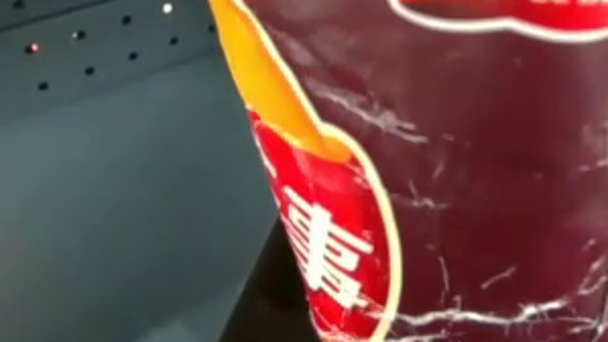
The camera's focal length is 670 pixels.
- Given 600 mm, is the spot at pixel [161, 37] nearer the camera than that? Return JSON.
- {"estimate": true}
- What depth would a depth sensor at the camera report for the spot at pixel [381, 243] in mm? Return JSON.
- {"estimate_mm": 51}
- I wonder if the spot at pixel [194, 41] is further away from the camera than the spot at pixel [419, 294]. Return JSON.
- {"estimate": true}
